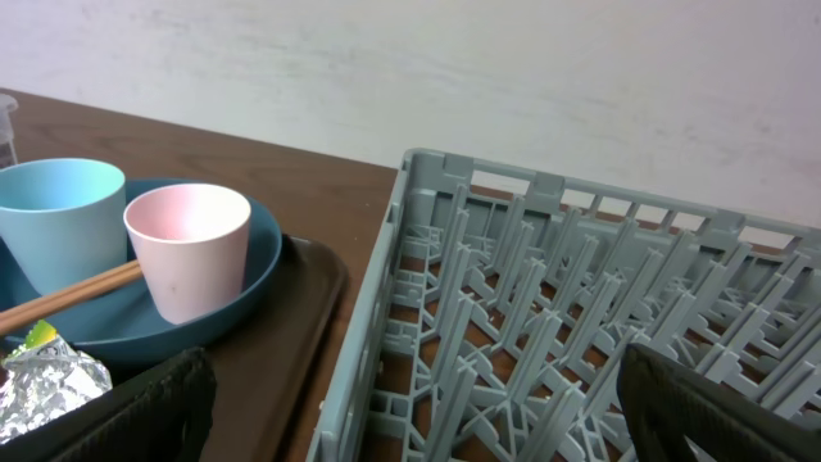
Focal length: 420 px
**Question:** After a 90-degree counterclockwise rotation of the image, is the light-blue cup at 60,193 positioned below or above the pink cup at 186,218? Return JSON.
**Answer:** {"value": "below"}

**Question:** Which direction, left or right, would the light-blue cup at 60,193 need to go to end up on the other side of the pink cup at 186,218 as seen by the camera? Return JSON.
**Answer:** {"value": "right"}

